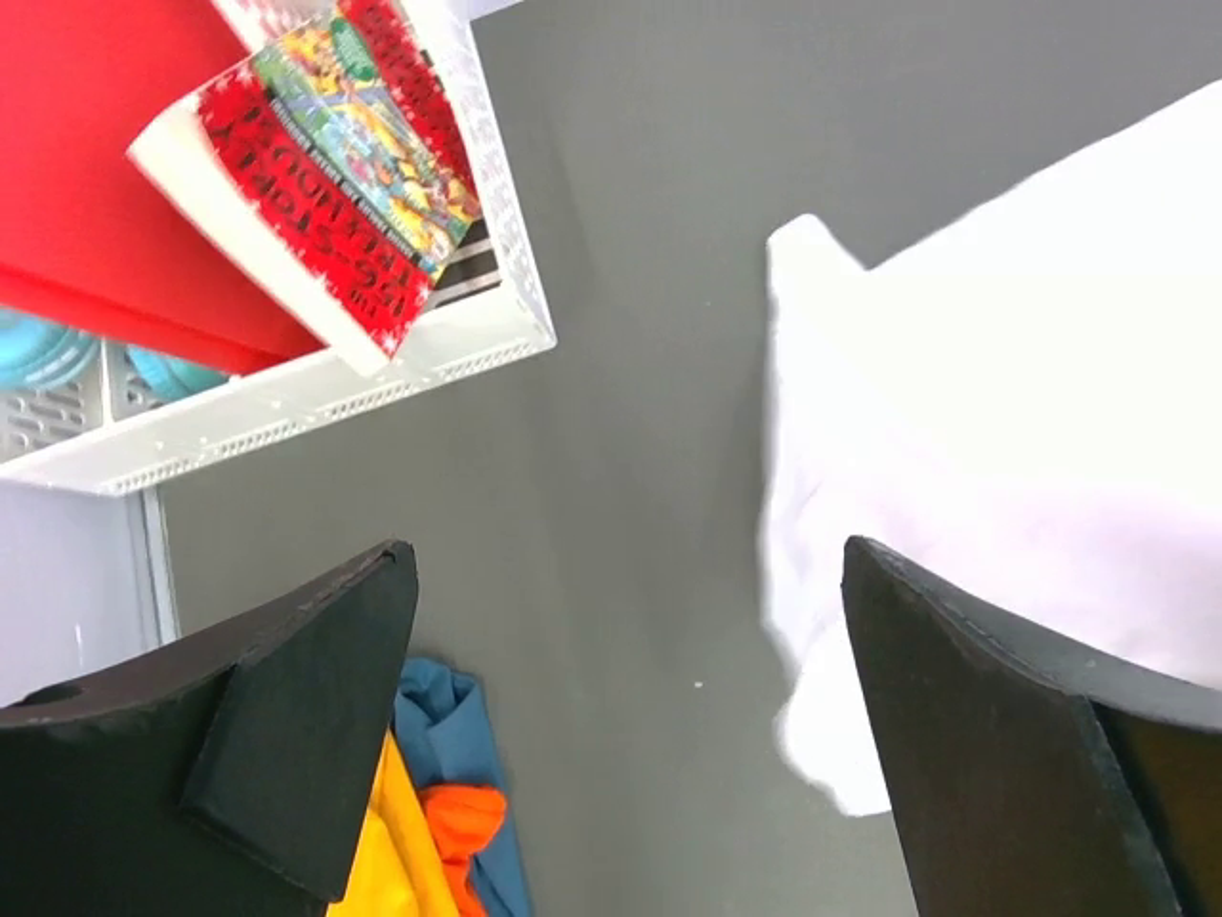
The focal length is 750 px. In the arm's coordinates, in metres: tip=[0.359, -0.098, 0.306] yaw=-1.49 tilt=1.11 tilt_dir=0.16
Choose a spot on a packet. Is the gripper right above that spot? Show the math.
Packet: pixel (337, 163)
Where the gripper would land: (712, 607)
Offset right in the image ~ -0.164 m
Offset up in the image ~ 0.205 m
Image right, in the arm's axes = (cos(yaw), sin(yaw)) = (cos(-1.49), sin(-1.49)) = (0.081, -0.997)
Image up, in the arm's axes = (-sin(yaw), cos(yaw)) = (0.997, 0.081)
Move = offset right * image right + offset up * image up = -0.164 * (0.081, -0.997) + 0.205 * (0.997, 0.081) = (0.191, 0.180) m
Target = tip + move = (0.359, -0.098) + (0.191, 0.180) = (0.550, 0.082) m
Distance to move = sqrt(0.191**2 + 0.180**2) = 0.262 m
Lined up (within 0.02 m)? 0.262 >= 0.02, so no
